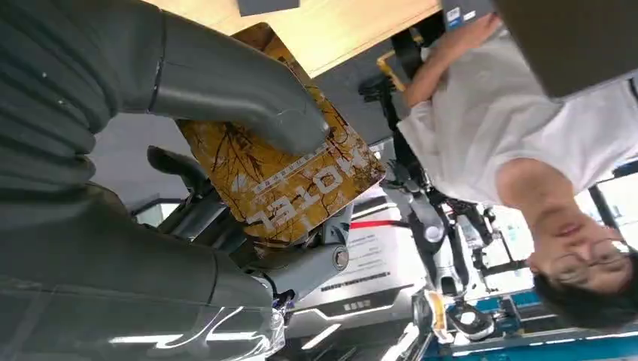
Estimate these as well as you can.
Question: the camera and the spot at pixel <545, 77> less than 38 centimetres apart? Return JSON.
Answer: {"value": true}

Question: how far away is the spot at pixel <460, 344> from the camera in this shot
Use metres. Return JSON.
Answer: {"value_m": 4.082}

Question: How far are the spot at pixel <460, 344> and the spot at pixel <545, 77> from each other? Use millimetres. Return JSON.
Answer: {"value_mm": 4719}

